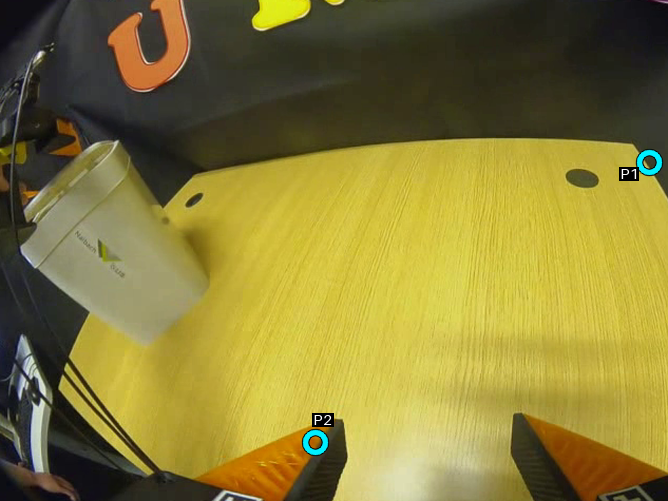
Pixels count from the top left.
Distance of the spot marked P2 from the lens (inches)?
Around 4.8in.
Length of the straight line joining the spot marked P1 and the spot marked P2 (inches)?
Around 30.2in.
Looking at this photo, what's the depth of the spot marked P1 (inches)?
Around 17.4in.
